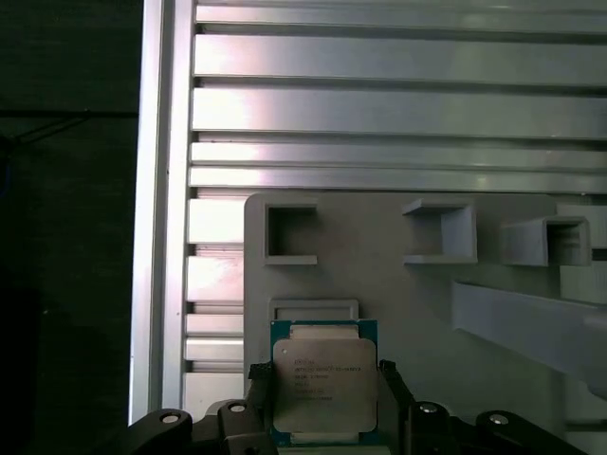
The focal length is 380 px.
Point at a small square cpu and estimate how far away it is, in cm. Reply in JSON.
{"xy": [325, 359], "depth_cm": 15.3}
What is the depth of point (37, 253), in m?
1.088
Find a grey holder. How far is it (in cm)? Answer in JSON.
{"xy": [529, 236], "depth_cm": 22.9}
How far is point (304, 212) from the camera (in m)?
0.251
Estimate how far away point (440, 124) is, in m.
0.268
